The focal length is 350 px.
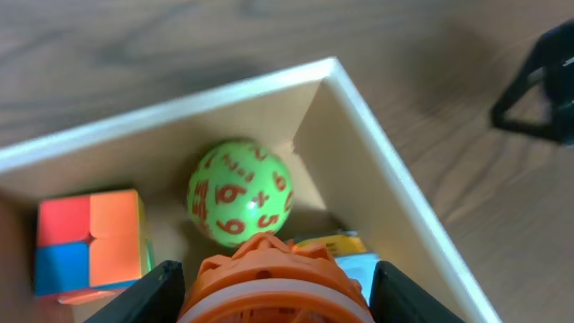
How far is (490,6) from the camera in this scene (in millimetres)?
417

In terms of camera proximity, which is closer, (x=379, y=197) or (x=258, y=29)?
(x=379, y=197)

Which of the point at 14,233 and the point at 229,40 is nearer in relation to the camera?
the point at 14,233

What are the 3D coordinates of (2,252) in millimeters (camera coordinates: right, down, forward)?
(-122, 39, 142)

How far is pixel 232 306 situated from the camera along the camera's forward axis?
0.074 metres

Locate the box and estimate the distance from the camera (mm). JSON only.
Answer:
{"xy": [381, 151], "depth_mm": 178}

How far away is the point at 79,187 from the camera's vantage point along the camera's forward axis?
186 millimetres

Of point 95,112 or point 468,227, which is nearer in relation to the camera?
point 95,112

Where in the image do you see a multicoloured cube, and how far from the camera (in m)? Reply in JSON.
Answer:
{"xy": [90, 242], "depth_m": 0.173}

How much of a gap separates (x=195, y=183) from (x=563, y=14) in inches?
19.77

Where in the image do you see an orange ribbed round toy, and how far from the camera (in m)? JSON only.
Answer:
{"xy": [274, 290], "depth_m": 0.076}

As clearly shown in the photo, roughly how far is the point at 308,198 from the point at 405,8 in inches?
10.13

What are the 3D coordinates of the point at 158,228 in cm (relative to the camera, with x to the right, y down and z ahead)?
(-8.9, 4.6, 23.5)

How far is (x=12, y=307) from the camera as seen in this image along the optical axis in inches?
5.32

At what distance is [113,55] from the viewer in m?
0.284

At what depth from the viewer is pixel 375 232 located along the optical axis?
0.686 feet

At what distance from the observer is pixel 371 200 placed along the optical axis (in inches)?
7.87

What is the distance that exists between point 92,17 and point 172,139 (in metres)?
0.191

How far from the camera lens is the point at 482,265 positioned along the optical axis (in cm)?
27.9

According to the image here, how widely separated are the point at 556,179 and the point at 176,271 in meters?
0.366
